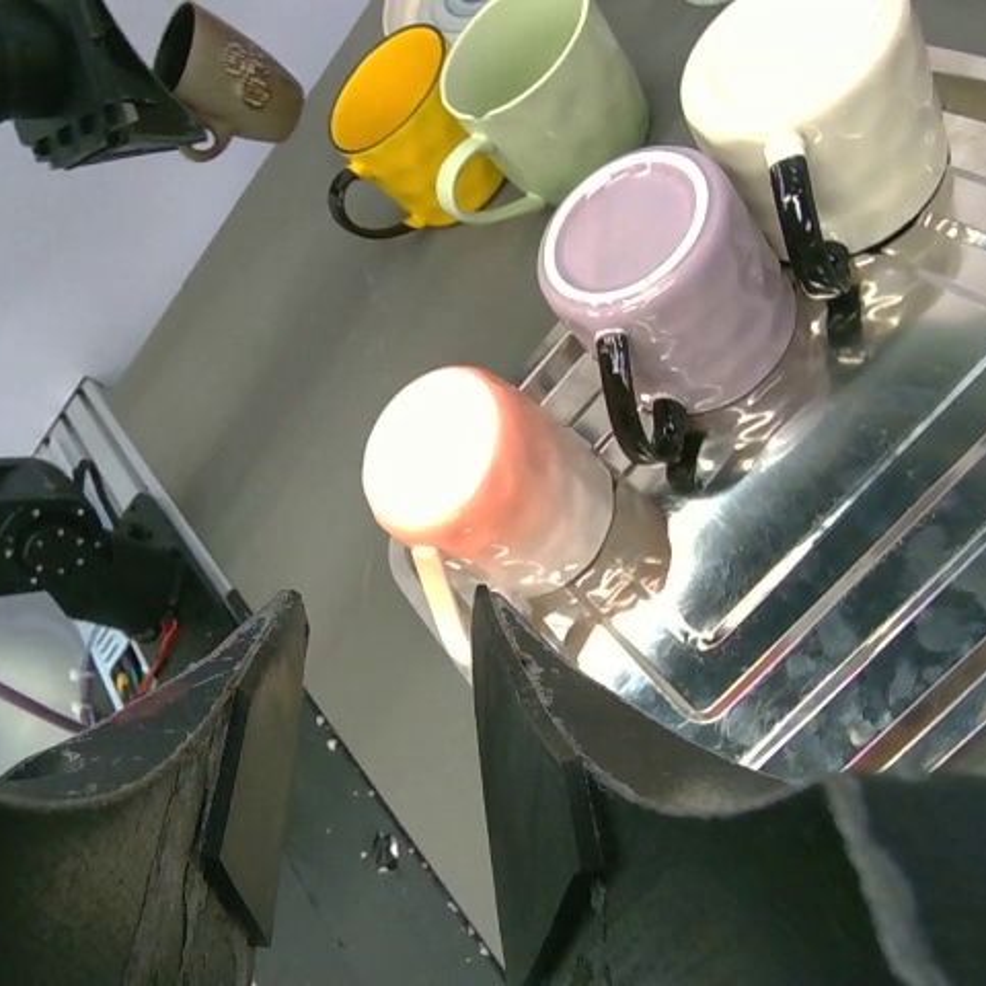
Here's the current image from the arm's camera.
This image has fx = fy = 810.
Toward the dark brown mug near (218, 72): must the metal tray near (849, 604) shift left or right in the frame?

left

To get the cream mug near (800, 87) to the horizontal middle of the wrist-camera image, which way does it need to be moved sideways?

left

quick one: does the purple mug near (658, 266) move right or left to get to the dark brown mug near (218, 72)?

left

